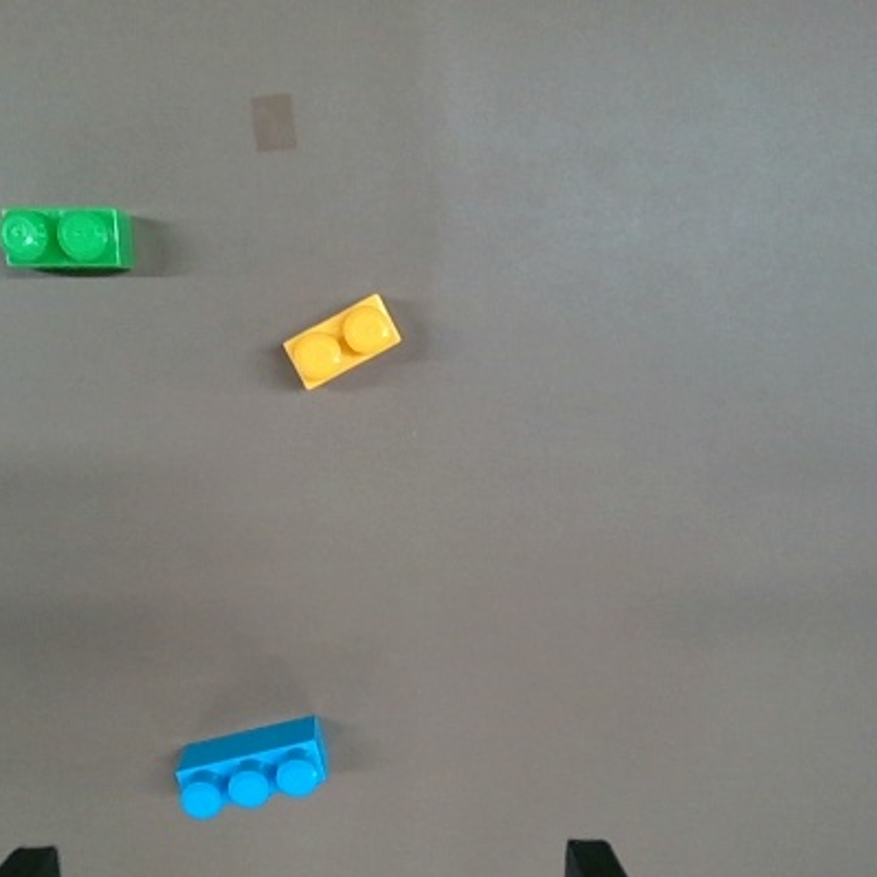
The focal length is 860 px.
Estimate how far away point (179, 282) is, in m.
0.514
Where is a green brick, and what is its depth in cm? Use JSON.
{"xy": [49, 240], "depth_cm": 45.8}
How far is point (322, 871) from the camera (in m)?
0.625
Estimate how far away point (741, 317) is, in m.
0.539
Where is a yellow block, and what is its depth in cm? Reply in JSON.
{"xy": [361, 330], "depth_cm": 47.8}
